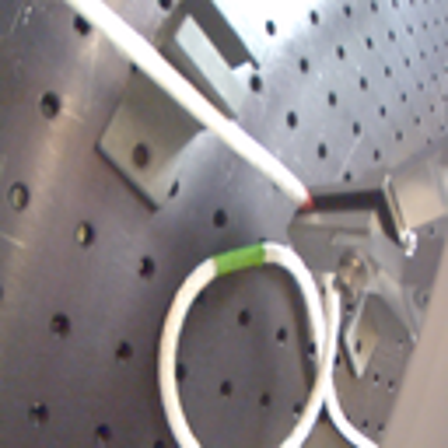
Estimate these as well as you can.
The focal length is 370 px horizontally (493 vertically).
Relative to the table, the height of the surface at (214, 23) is 21 millimeters.
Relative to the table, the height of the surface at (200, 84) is 23 millimeters.
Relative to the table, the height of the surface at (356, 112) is 0 millimeters.
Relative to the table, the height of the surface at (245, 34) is 27 millimeters.
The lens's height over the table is 119 millimeters.
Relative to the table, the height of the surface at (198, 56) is 28 millimeters.
